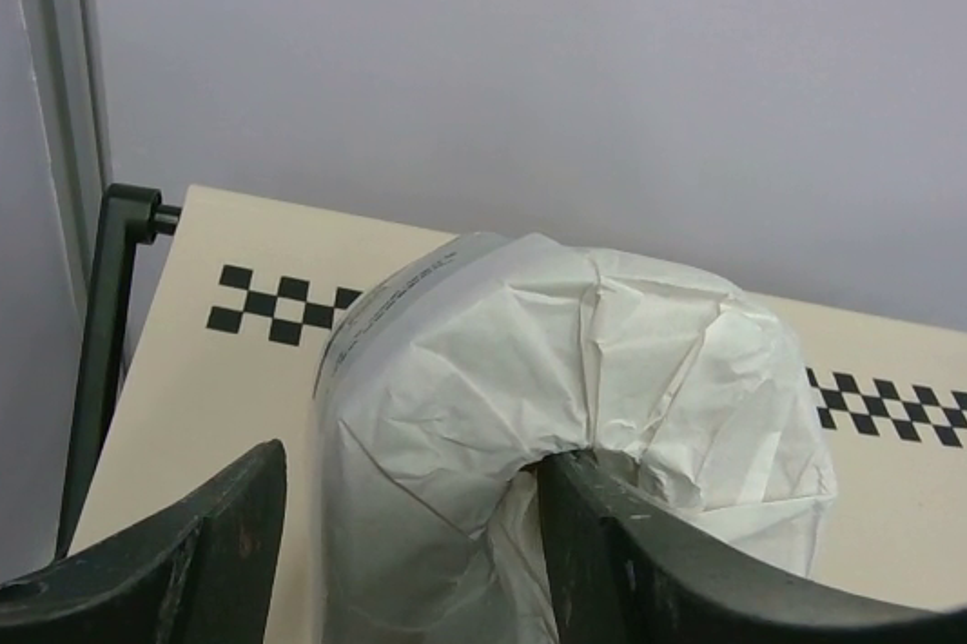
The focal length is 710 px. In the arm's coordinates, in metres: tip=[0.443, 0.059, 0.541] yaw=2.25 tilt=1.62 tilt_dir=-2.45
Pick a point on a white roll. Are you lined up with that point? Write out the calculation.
White roll: pixel (499, 354)
Where the gripper would land if it went straight down: (410, 454)
Offset right in the picture: about 0.008 m
Offset up in the picture: about -0.001 m
Picture right, in the arm's axes = (cos(yaw), sin(yaw)) = (cos(2.25), sin(2.25)) = (-0.628, 0.778)
Picture up, in the arm's axes = (-sin(yaw), cos(yaw)) = (-0.778, -0.628)
Move = offset right * picture right + offset up * picture up = 0.008 * (-0.628, 0.778) + (-0.001) * (-0.778, -0.628) = (-0.004, 0.007) m
Target = tip + move = (0.443, 0.059) + (-0.004, 0.007) = (0.439, 0.066) m
Distance to move = sqrt((-0.004)^2 + 0.007^2) = 0.008 m
Lined up (within 0.02 m)? 0.008 < 0.02, so yes
